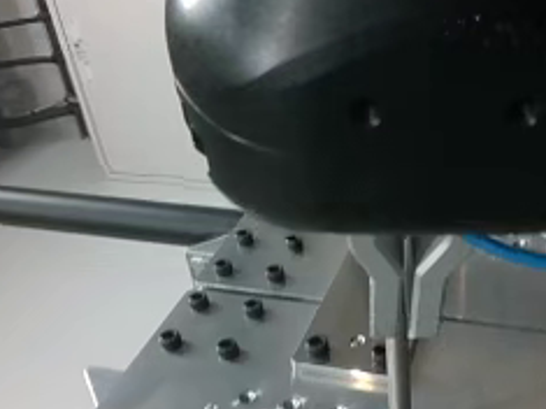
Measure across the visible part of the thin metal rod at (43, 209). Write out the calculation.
Real span ≈ 2.7 cm
Edges: (42, 228), (45, 191)
Span in pixels = √((45 − 42)² + (228 − 191)²) = 37 px
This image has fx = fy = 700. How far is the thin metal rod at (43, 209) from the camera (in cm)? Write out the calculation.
Depth = focal length × real span ÷ span in pixels = 700 × 2.7 ÷ 37 = 51.1 cm
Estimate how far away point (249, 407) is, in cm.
29.7
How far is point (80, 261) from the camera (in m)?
1.667
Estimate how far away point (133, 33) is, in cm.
166.1
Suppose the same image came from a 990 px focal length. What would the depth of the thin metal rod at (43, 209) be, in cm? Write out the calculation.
Depth = focal length × real span ÷ span in pixels = 990 × 2.7 ÷ 37 = 72.2 cm
